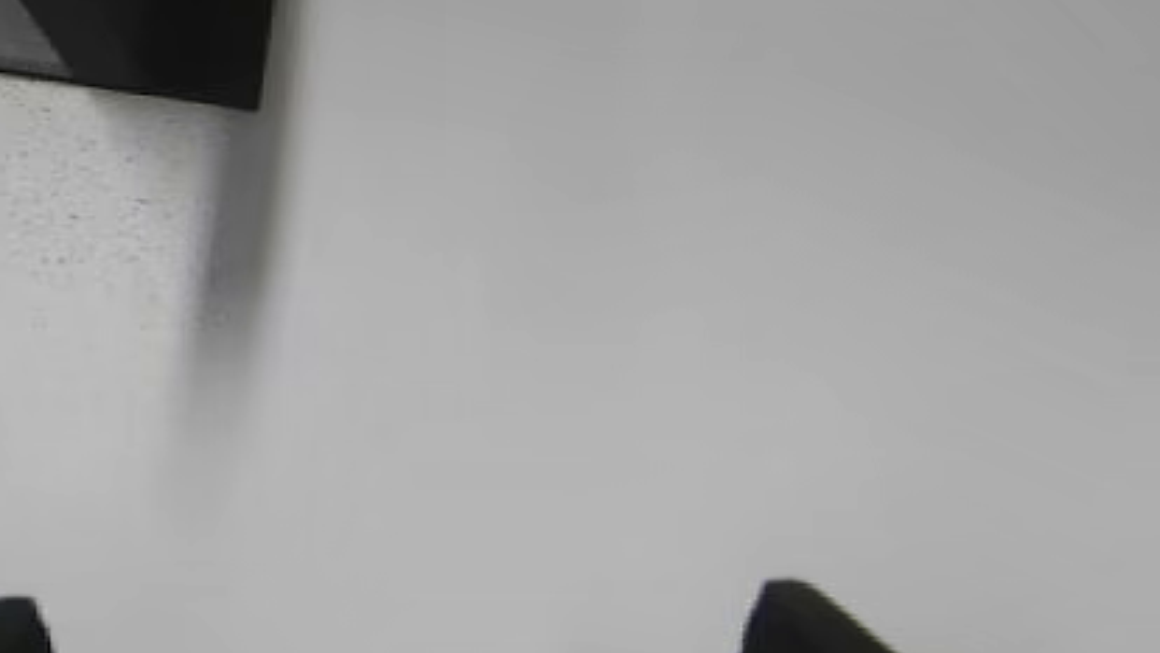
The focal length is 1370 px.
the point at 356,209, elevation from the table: 0 mm
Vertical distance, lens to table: 361 mm
